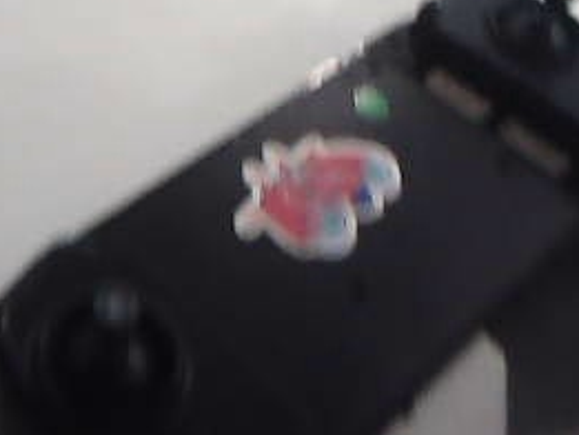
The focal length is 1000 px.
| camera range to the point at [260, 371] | 229 millimetres. |
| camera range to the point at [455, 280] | 266 millimetres. |
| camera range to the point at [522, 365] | 294 millimetres. |
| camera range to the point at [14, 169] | 272 millimetres. |
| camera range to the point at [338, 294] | 251 millimetres. |
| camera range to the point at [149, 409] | 205 millimetres. |
